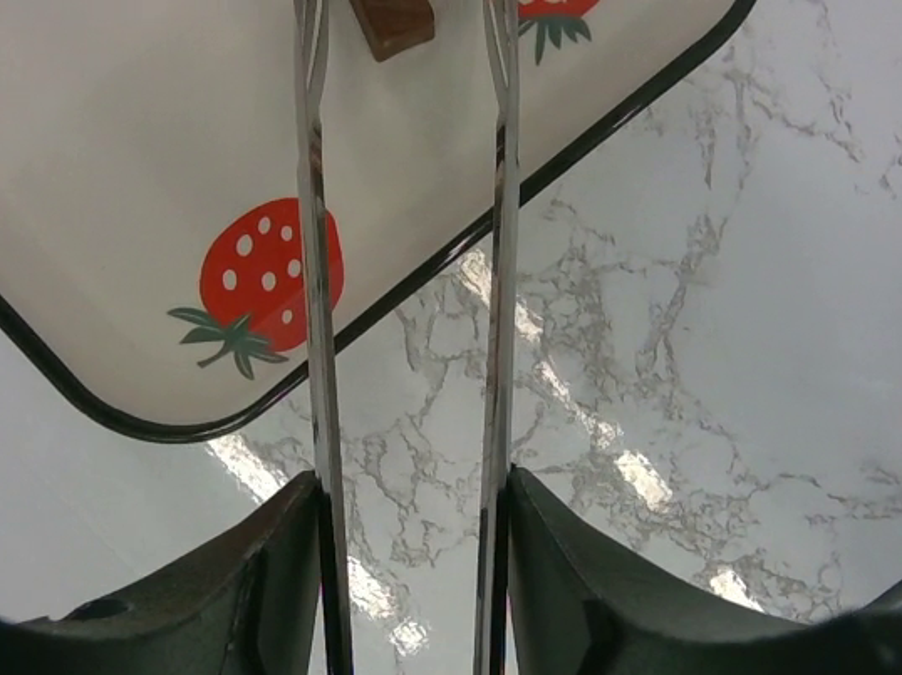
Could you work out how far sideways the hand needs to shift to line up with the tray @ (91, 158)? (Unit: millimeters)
Left 101 mm.
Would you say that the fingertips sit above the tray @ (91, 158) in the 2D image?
No.
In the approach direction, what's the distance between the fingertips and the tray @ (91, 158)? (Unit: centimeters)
11.0 cm.
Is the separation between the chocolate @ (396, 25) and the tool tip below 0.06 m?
No.
